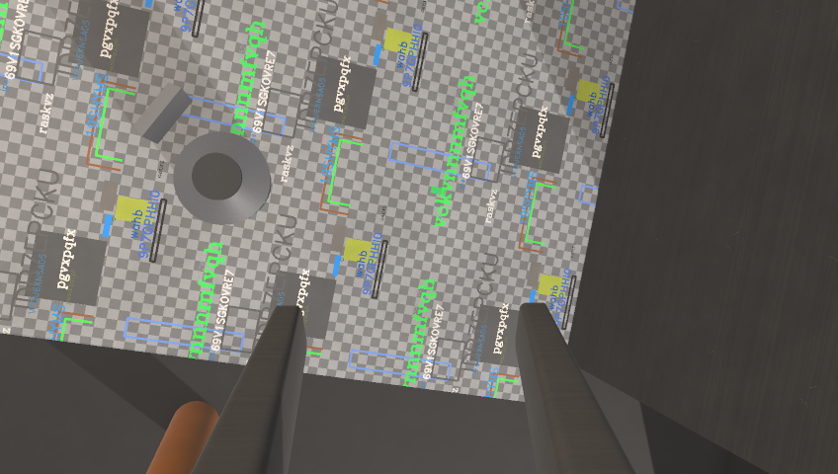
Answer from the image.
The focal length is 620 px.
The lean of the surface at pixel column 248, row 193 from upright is 35 deg.
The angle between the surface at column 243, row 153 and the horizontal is 55 deg.
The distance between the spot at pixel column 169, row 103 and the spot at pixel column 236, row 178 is 112 mm.
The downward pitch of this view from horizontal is 77 deg.
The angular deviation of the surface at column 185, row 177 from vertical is 35 deg.
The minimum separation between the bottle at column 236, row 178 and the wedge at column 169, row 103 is 33 mm.
